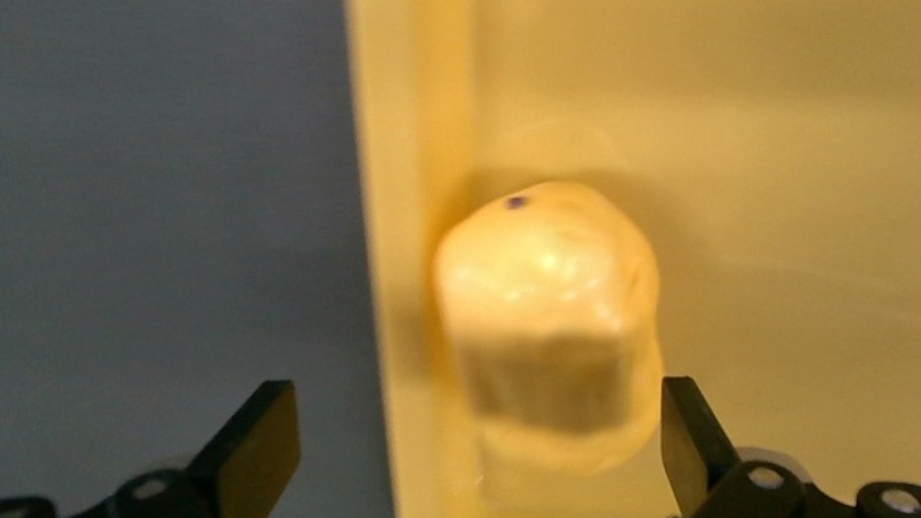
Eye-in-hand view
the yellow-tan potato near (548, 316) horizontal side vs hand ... right
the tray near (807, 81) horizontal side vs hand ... right
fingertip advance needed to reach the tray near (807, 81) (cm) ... 1
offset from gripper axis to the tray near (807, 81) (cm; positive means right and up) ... [9, 9]
